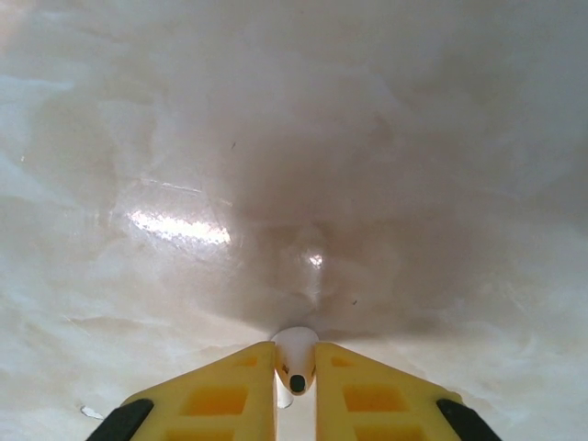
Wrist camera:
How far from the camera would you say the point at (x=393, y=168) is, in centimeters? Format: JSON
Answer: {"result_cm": 7.5}
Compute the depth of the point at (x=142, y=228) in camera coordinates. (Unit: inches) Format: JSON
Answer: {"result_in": 3.5}
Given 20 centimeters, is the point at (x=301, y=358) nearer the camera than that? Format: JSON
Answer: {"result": true}
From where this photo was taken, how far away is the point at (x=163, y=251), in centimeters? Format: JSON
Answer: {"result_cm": 9.1}
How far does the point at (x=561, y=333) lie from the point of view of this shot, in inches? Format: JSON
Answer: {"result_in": 3.6}
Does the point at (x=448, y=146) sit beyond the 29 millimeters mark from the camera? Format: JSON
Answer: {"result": true}
